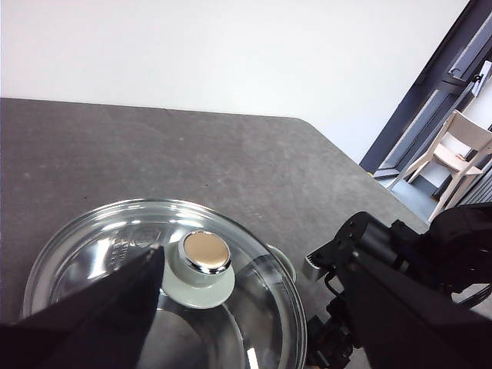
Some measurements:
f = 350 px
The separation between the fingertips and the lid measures 23.7 centimetres.
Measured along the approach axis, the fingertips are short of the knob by 12.8 centimetres.
